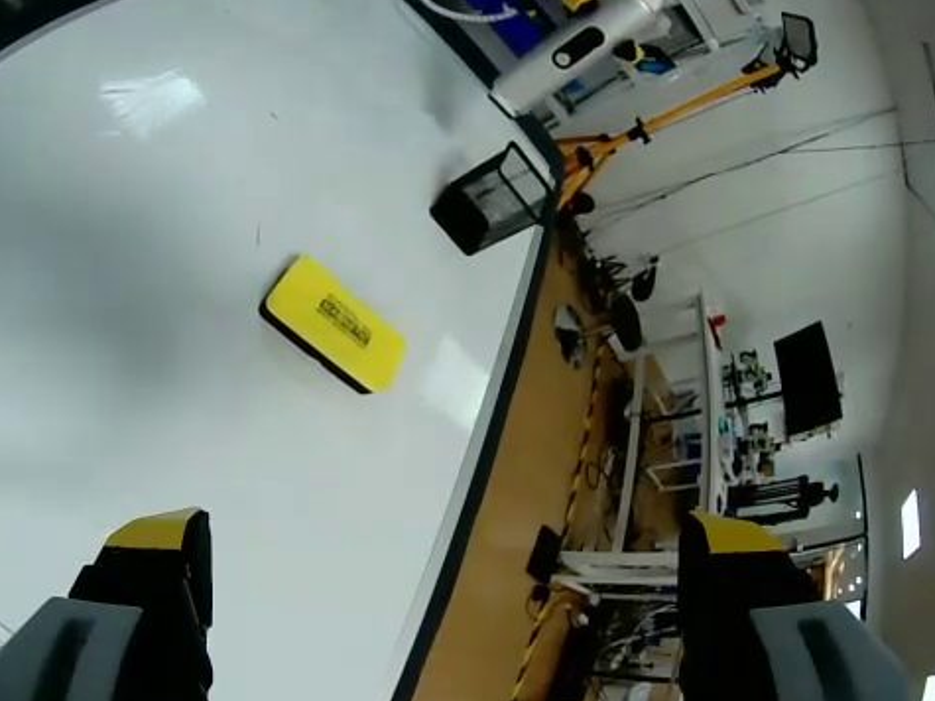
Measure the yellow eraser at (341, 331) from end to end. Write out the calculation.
Physical span ≈ 11.3 cm
Edge pixels: (278, 279), (395, 376)
Span in pixels = √((395 - 278)² + (376 - 279)²) = 152 px
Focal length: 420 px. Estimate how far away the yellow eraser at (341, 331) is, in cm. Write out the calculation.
Distance from the camera = focal length × physical span / span in pixels = 420 × 11.3 / 152 = 31.2 cm
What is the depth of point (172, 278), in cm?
22.7
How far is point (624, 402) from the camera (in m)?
2.667
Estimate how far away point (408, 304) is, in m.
0.373
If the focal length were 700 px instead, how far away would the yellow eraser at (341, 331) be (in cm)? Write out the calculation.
Distance from the camera = focal length × physical span / span in pixels = 700 × 11.3 / 152 = 52.0 cm
